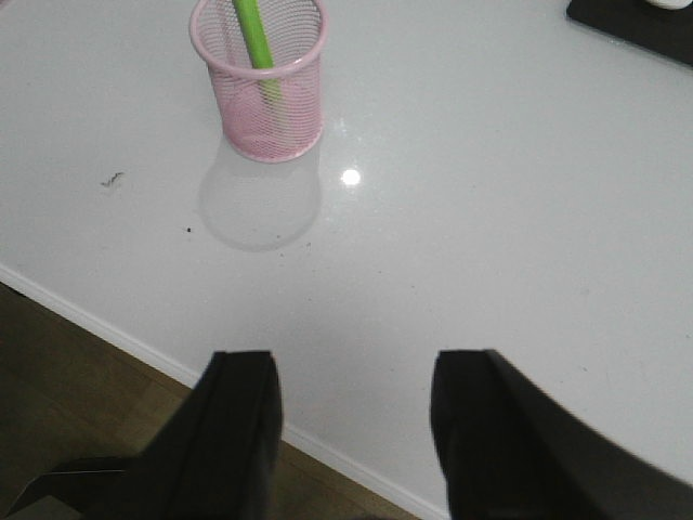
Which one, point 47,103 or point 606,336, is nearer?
point 606,336

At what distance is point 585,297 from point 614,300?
20 millimetres

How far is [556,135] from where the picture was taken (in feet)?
1.430

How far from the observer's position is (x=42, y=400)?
42.68 inches

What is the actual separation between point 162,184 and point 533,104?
30.8 centimetres

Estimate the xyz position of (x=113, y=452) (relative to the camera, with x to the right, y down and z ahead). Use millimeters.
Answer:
(-447, 397, 1045)

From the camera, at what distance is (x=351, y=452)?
0.328 meters

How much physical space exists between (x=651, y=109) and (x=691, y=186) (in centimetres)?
7.7

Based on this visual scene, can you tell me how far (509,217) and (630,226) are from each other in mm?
89

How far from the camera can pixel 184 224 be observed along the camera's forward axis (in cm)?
39.4

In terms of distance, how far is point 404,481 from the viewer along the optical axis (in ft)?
1.056

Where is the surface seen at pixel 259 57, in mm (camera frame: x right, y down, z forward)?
(-59, -133, 376)

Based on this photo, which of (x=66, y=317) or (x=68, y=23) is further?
(x=68, y=23)

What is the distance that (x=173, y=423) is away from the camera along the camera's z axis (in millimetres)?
90

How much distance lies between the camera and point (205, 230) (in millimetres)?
392

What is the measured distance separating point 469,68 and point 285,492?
0.859m

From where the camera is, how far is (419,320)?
1.199ft

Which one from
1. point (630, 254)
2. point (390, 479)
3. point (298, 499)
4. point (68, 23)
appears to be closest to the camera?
point (390, 479)

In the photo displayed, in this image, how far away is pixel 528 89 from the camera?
0.457 m

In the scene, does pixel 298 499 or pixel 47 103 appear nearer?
pixel 47 103

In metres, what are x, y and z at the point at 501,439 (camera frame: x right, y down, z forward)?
(0.026, 0.031, 0.088)

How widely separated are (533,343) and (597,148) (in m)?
0.177

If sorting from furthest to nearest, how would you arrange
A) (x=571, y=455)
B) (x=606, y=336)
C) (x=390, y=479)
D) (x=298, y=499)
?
(x=298, y=499) > (x=606, y=336) > (x=390, y=479) > (x=571, y=455)
